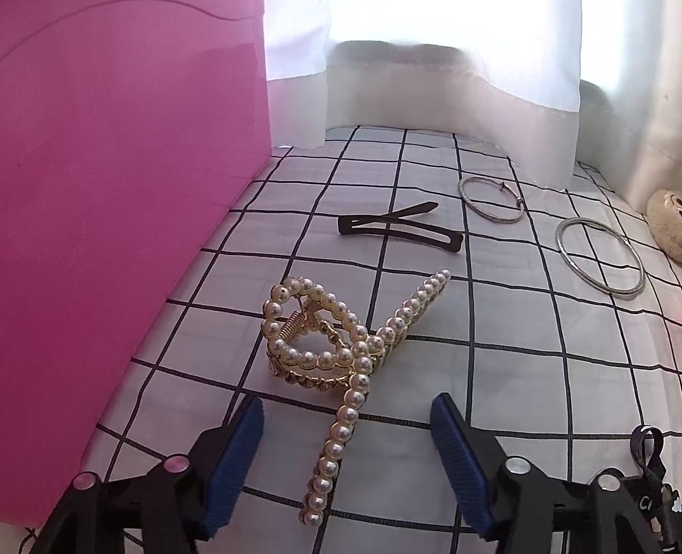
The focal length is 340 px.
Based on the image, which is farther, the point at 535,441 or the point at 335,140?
the point at 335,140

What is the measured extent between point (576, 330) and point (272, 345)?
0.476 feet

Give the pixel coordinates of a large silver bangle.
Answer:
[600, 263]

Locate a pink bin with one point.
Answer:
(63, 222)

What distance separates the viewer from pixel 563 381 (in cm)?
12.1

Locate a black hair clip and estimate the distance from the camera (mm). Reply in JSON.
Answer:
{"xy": [401, 228], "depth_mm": 194}

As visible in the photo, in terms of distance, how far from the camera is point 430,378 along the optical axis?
0.425ft

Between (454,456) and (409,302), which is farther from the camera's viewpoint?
(409,302)

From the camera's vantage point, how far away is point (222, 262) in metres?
0.184

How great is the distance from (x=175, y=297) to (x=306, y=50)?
0.680 feet

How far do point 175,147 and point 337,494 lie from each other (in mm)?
166

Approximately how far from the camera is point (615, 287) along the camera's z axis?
0.514ft

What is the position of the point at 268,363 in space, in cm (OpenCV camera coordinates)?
(-3.1, 3.7, 13.8)

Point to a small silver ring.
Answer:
(491,205)

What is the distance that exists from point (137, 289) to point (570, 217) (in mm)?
274

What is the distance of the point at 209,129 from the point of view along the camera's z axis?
0.163 metres

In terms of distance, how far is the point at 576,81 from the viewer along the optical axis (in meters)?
0.164

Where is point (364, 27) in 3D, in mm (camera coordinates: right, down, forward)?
(20, -234, 248)

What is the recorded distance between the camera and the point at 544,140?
0.203m

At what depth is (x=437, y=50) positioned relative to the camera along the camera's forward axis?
247 millimetres

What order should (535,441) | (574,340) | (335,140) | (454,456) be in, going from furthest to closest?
1. (335,140)
2. (574,340)
3. (535,441)
4. (454,456)
